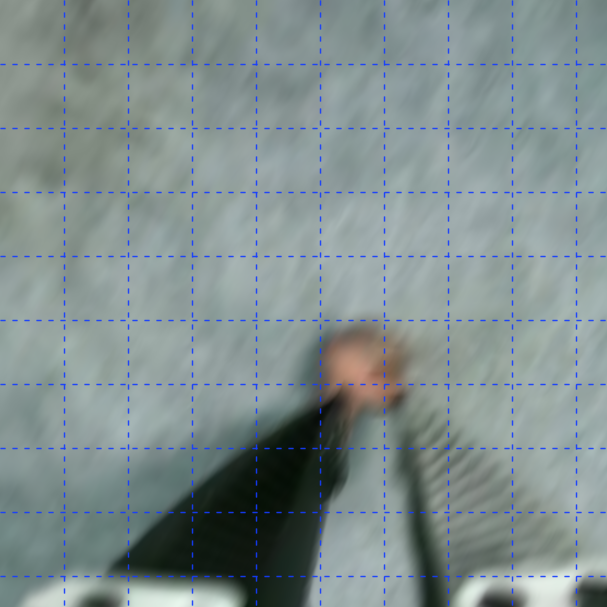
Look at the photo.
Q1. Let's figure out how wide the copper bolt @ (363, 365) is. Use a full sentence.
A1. A gripper closing on the copper bolt @ (363, 365) needs an opening of about 1.9 centimetres.

